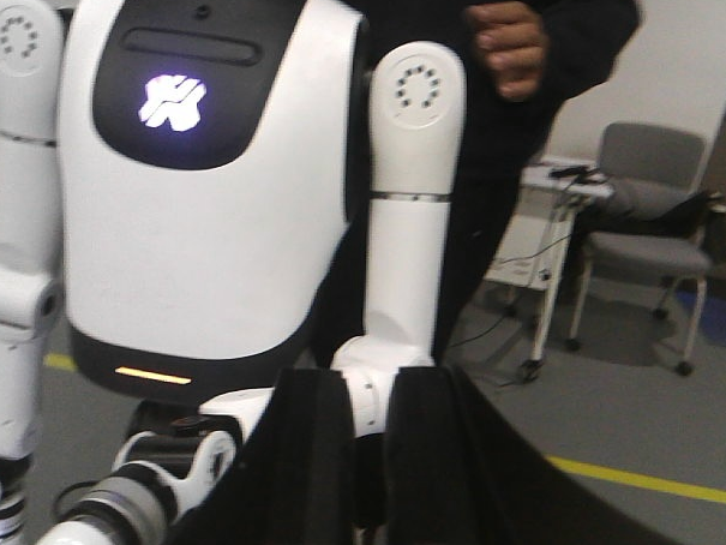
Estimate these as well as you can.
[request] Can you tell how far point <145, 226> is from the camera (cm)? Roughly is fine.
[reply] 57 cm, roughly.
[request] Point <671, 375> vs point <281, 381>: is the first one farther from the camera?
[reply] yep
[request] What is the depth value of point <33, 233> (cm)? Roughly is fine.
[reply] Roughly 71 cm from the viewpoint.
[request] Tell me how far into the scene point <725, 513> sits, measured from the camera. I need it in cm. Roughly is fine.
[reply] That's 168 cm.
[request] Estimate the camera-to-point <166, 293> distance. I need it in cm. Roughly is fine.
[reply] 59 cm.
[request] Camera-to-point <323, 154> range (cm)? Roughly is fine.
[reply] Its depth is about 56 cm.
